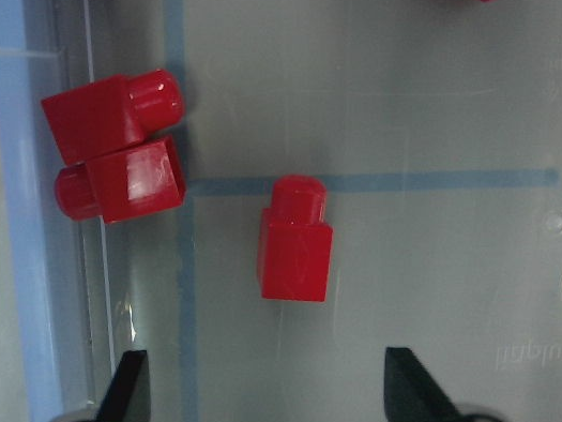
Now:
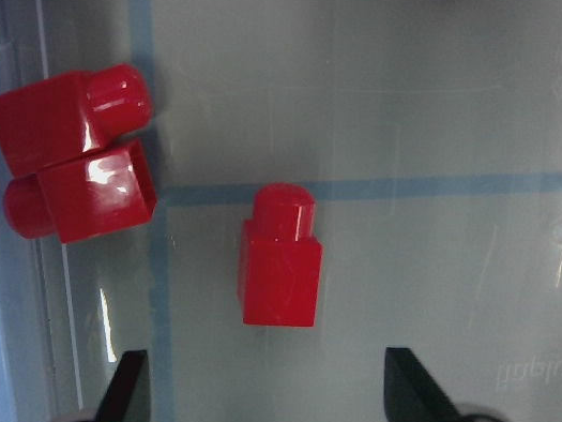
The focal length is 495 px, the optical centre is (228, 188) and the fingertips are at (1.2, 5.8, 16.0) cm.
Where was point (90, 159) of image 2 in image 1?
[130, 150]
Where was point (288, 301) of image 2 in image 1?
[302, 278]
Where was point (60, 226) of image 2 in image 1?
[103, 209]
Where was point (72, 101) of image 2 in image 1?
[116, 100]
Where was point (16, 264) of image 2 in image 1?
[63, 242]
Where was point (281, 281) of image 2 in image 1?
[295, 260]
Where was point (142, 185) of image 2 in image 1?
[175, 174]
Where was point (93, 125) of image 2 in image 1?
[134, 122]
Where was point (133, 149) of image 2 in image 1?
[167, 142]
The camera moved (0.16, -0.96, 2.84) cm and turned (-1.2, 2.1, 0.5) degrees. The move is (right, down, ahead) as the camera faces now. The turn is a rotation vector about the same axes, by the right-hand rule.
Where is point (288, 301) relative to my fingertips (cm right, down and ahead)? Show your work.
Match in image 1: (302, 278)
Lens distortion: small
Corrected for the turn = (302, 278) rotated by (1.2, -2.1, -0.5) degrees = (284, 266)
Shift in y = 266 − 301 = -35 px
Pixels from centre = 266 − 188 = 78 px
Depth = (focal length × move down − pixels from centre × move ahead) ÷ shift = (495 × (-0.96) − 78 × 2.84) ÷ (-35) = (-475.2 − 221.52) ÷ (-35) = -696.72 ÷ (-35) = 19.9 cm
Right of the camera = (x − centre x) × depth ÷ focal length = (288 − 228) × 19.9 ÷ 495 = 2.4 cm
Down from the camera = (y − centre y) × depth ÷ focal length = (301 − 188) × 19.9 ÷ 495 = 4.5 cm
Offset = (right, down, depth) − fingertips = (2.4, 4.5, 19.9) − (1.2, 5.8, 16.0) = (1.2, -1.3, 3.9) cm
Between the fingers? no
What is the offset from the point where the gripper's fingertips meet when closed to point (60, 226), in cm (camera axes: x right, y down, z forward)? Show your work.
Match in image 1: (103, 209)
Lens distortion: small
Corrected for the turn = (103, 209) rotated by (1.2, -2.1, -0.5) degrees = (84, 200)
Shift in y = 200 − 226 = -26 px
Pixels from centre = 200 − 188 = 12 px
Depth = (focal length × move down − pixels from centre × move ahead) ÷ shift = (495 × (-0.96) − 12 × 2.84) ÷ (-26) = (-475.2 − 34.08) ÷ (-26) = -509.28 ÷ (-26) = 19.6 cm
Right of the camera = (x − centre x) × depth ÷ focal length = (60 − 228) × 19.6 ÷ 495 = -6.7 cm
Down from the camera = (y − centre y) × depth ÷ focal length = (226 − 188) × 19.6 ÷ 495 = 1.5 cm
Offset = (right, down, depth) − fingertips = (-6.7, 1.5, 19.6) − (1.2, 5.8, 16.0) = (-7.9, -4.3, 3.6) cm
Between the fingers? no
